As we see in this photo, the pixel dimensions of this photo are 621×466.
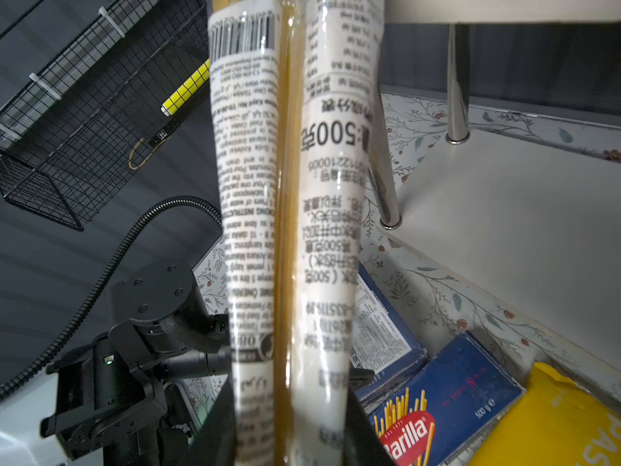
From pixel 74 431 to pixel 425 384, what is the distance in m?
0.337

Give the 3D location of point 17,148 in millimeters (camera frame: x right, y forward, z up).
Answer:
(-413, 329, 111)

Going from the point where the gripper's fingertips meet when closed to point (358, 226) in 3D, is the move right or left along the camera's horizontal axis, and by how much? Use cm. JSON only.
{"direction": "right", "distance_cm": 2.0}

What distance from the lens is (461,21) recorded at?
11.9 centimetres

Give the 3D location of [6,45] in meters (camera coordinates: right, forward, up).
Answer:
(-0.391, 0.296, 0.227)

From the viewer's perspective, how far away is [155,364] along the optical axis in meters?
0.221

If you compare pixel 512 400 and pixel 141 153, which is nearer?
pixel 512 400

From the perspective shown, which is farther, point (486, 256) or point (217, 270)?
point (217, 270)

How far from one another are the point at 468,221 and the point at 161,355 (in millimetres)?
371

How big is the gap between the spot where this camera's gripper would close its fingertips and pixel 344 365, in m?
0.045

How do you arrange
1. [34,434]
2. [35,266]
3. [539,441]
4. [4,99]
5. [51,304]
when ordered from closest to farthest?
[34,434], [539,441], [4,99], [35,266], [51,304]

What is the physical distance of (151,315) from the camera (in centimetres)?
18.8

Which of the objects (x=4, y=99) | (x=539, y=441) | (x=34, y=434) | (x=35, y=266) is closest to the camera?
(x=34, y=434)

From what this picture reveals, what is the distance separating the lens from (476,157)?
386 millimetres

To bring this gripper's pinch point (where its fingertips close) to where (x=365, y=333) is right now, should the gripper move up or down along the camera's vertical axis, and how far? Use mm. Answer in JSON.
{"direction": "down", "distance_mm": 65}

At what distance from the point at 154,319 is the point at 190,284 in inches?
1.36

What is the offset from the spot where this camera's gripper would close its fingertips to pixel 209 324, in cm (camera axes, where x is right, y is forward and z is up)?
(-9.0, 15.4, -3.5)

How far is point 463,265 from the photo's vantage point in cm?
32.9

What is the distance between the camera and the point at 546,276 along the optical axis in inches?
11.70

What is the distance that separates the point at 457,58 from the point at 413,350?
1.030 feet

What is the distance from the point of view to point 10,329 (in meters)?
0.427

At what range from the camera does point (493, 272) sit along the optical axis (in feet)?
1.035

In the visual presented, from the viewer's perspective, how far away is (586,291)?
281mm

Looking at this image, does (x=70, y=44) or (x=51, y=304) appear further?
(x=51, y=304)

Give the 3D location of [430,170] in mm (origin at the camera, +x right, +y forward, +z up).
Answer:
(176, 403, 88)

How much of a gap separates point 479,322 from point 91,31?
0.637 m

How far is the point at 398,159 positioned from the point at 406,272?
0.708 ft
